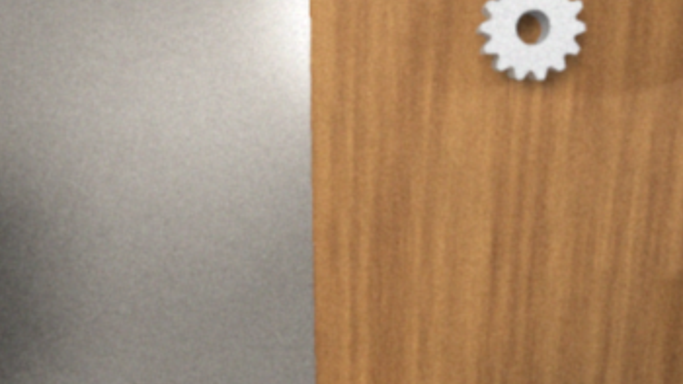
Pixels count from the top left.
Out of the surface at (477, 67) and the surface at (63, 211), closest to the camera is the surface at (477, 67).
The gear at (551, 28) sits 289 mm from the camera.
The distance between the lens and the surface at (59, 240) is 1063 mm.
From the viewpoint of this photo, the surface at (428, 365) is 353 mm away.
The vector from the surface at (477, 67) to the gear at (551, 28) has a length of 44 mm.
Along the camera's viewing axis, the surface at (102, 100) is 1008 mm out.
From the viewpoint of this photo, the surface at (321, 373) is 361 mm away.
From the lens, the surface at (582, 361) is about 342 mm away.
